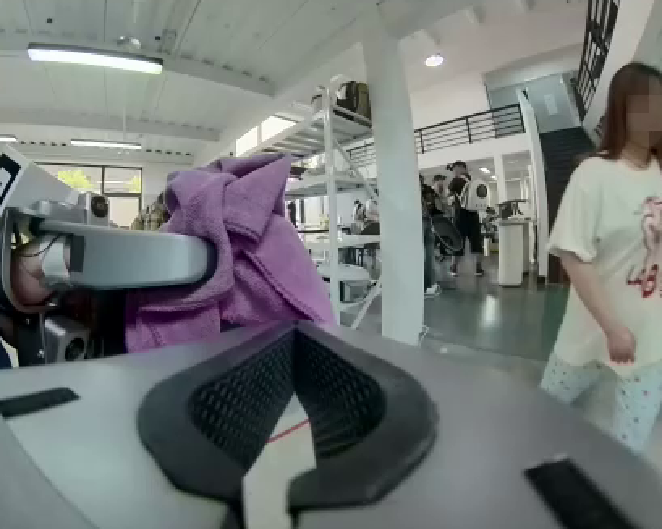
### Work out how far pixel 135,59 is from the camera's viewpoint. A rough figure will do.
1.1 m.

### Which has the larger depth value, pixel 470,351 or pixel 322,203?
Pixel 322,203.

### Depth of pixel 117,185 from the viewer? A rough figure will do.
4.1 m.

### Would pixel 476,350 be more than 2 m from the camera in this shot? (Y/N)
N.

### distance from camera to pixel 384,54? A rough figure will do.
1.4 m.

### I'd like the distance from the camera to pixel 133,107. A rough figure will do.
2.3 m.

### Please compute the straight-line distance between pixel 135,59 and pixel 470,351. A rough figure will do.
3.3 m.

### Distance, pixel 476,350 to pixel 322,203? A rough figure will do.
6.9 m.

